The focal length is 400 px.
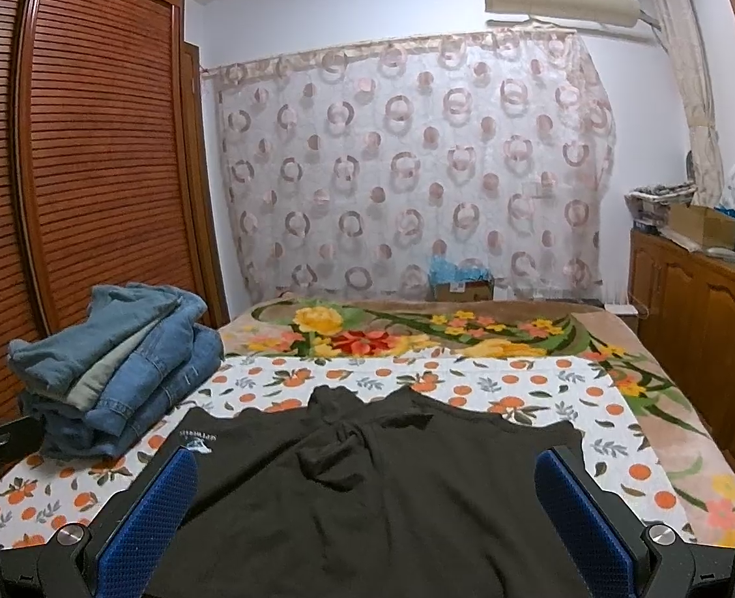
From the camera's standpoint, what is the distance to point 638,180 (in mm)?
1783

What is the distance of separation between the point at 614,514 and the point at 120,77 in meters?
1.48

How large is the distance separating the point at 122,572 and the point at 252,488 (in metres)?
0.22

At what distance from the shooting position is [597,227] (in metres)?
1.88

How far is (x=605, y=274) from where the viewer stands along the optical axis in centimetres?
195.8

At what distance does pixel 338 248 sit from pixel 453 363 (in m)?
1.90

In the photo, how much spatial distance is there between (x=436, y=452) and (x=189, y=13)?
286.5 centimetres

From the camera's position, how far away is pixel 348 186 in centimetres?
218.5

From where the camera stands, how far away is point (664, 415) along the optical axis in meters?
0.68

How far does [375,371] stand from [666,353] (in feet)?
5.66

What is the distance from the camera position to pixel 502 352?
108.5 centimetres

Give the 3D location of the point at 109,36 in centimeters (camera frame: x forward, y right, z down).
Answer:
(89.9, -81.5, -87.2)

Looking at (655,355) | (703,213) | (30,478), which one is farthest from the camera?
(655,355)

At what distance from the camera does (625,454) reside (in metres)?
0.26

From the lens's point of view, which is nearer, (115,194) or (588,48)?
(115,194)

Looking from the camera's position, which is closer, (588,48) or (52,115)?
(52,115)

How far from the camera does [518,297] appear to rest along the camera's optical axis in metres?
2.10

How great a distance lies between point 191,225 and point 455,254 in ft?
4.42

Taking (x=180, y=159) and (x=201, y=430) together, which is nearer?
(x=201, y=430)

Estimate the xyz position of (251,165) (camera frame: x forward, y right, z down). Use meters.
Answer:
(2.278, -0.690, -0.807)

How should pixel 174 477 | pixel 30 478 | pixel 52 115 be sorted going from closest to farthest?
pixel 174 477
pixel 30 478
pixel 52 115

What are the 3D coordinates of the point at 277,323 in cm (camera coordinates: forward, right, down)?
(140.6, -31.8, 8.5)

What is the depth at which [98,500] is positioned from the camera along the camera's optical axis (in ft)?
0.81
